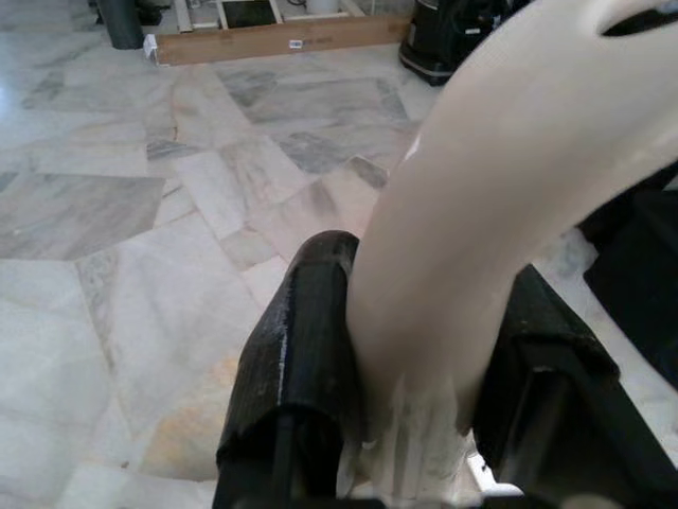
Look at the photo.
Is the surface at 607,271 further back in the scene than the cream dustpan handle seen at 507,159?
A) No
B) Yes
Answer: B) Yes
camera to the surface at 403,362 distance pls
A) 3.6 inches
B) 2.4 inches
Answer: B) 2.4 inches
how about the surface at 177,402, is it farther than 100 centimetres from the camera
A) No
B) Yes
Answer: A) No
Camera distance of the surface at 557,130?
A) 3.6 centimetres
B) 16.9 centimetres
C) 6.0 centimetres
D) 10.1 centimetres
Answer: C) 6.0 centimetres
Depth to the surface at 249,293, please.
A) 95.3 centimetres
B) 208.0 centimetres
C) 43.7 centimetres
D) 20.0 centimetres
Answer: A) 95.3 centimetres
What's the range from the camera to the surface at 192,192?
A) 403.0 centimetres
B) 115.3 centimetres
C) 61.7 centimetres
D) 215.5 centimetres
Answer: B) 115.3 centimetres
